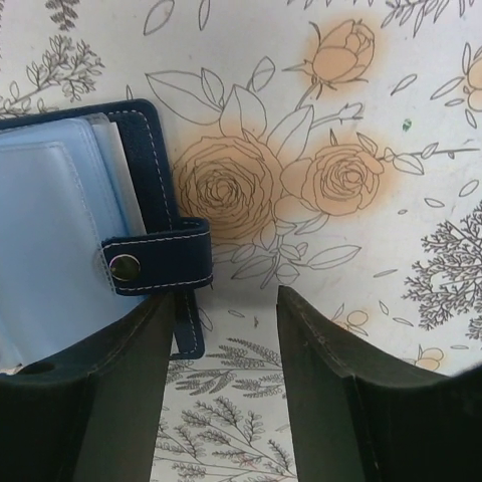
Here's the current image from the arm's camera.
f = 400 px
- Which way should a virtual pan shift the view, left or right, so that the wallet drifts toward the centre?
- left
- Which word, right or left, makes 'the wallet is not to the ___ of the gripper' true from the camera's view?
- right
